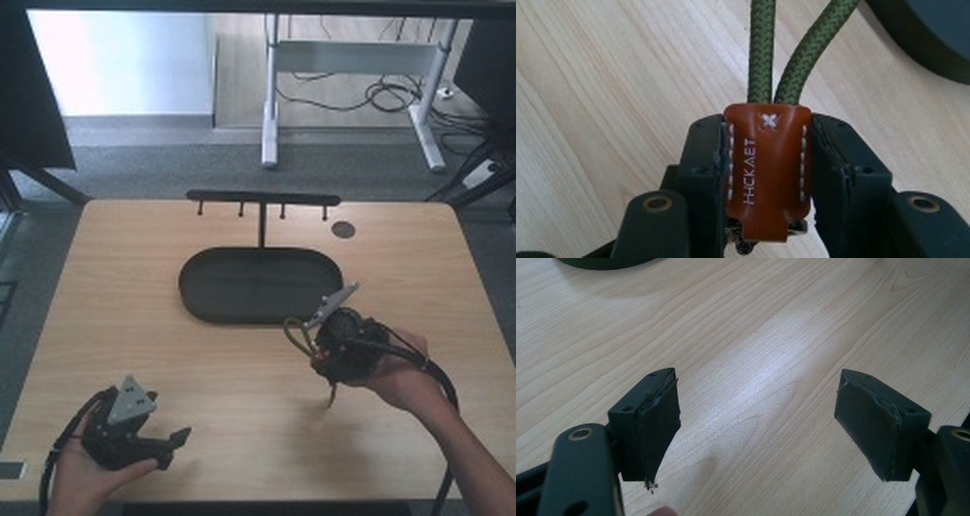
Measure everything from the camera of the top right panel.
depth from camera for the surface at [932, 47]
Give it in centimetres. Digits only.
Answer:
20.6
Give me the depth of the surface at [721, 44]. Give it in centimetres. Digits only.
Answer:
21.3
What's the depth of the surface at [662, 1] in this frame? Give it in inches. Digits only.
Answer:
8.4
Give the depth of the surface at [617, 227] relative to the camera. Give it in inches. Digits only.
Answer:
7.8
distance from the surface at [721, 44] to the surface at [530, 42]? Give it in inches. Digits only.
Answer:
4.3
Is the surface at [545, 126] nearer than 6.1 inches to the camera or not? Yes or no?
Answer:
no
